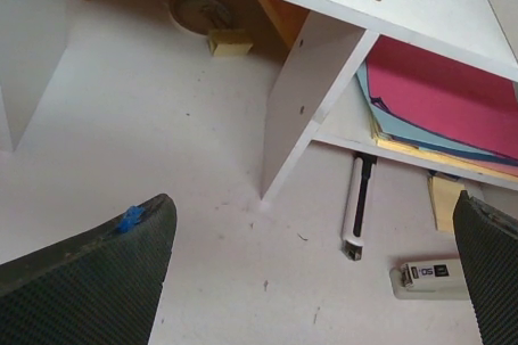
you're the gripper. is the pen less than 50 cm from your fingertips? Answer yes or no.

yes

Where does the small stapler sit, left or right, with respect to the gripper?

To bring the tool in line with the small stapler, nudge it right.

How far forward is the small stapler, measured from the fingertips along where the gripper points?

Projected onto the approach axis, the distance from the fingertips to the small stapler comes to 11.0 cm.

